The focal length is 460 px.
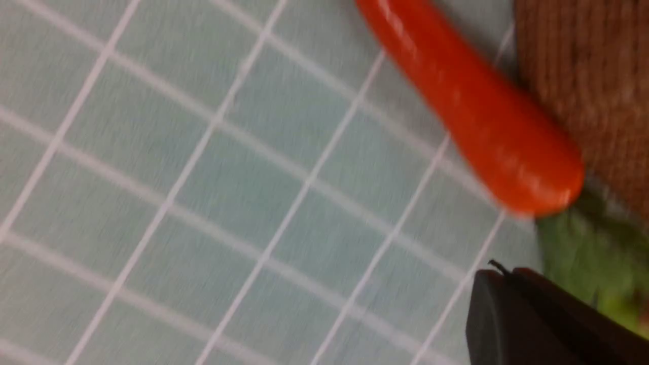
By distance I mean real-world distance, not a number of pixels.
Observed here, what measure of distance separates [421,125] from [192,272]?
12.7 cm

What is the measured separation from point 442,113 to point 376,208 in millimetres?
55

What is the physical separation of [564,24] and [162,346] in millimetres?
217

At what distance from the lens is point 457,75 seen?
0.196 meters

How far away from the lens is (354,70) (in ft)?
0.692

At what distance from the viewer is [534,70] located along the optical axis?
8.05 inches

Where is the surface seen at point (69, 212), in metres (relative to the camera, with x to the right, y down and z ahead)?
(-0.107, 0.010, 0.190)

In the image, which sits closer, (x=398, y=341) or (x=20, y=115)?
(x=20, y=115)

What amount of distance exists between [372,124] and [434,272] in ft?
0.272

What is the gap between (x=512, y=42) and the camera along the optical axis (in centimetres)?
22.5

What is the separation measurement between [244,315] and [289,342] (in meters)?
0.026

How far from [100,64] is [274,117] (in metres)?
0.073

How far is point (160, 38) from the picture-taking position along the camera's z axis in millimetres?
190

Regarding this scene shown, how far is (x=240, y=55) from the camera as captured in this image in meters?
0.198

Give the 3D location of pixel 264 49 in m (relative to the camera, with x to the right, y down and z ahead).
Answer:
(-0.028, -0.061, 0.201)

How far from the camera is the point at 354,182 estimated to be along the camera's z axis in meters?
0.218

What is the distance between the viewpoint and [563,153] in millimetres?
195

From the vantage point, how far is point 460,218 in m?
0.235

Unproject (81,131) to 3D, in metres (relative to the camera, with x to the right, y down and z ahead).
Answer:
(-0.100, -0.023, 0.187)
